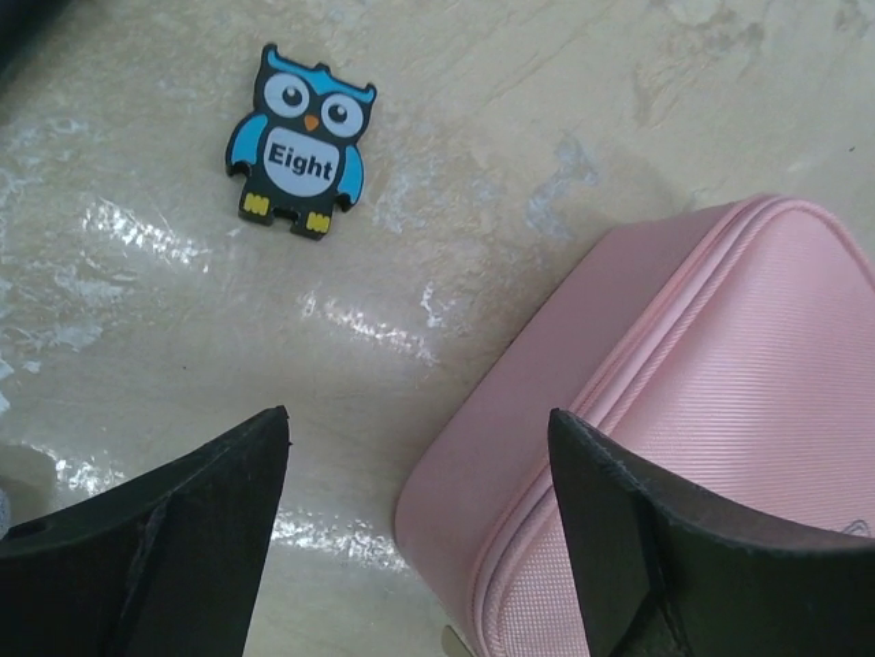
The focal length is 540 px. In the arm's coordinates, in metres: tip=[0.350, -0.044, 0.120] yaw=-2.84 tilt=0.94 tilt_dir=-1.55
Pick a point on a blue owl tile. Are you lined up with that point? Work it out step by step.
Blue owl tile: at (295, 153)
Where the gripper would land if lowered vertically: (345, 395)
Error right in the image ≈ -0.027 m
Error up in the image ≈ 0.098 m
Image right, in the arm's axes = (cos(yaw), sin(yaw)) = (cos(-2.84), sin(-2.84)) = (-0.955, -0.297)
Image up, in the arm's axes = (-sin(yaw), cos(yaw)) = (0.297, -0.955)
Move = error right × image right + error up × image up = -0.027 × (-0.955, -0.297) + 0.098 × (0.297, -0.955) = (0.055, -0.086) m
Target = tip + move = (0.350, -0.044) + (0.055, -0.086) = (0.405, -0.130) m
Length of the move = √(0.055² + (-0.086)²) = 0.102 m
Lined up (within 0.02 m)? 0.102 ≥ 0.02, so no
